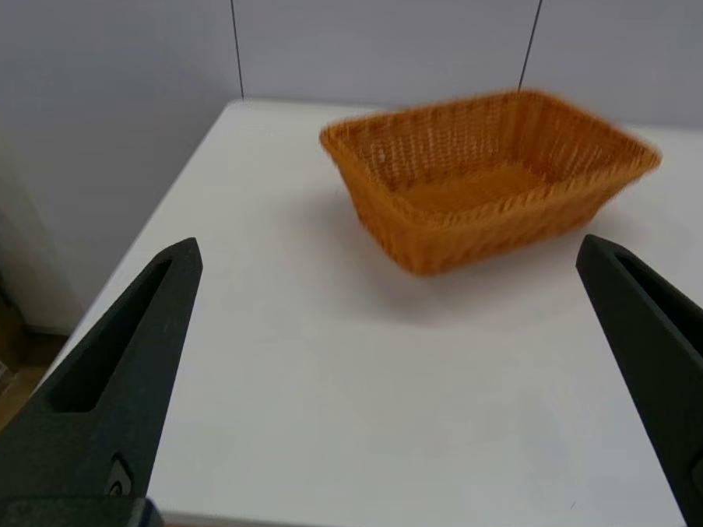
closer to camera: the basket at pixel x=490, y=178 or the spot at x=169, y=94? Comparing how far the basket at pixel x=490, y=178 and the spot at x=169, y=94 are from the camera, the nearer is the basket at pixel x=490, y=178.
Determine whether the spot at x=226, y=170 or the spot at x=625, y=304 is closer to the camera. Of the spot at x=625, y=304 and the spot at x=226, y=170, the one nearer the lens is the spot at x=625, y=304.
Between the spot at x=528, y=16 and the basket at pixel x=490, y=178, how far is it, in millimetres? Measured point to point, the basket at pixel x=490, y=178 and the spot at x=528, y=16 are 233 millimetres apart.
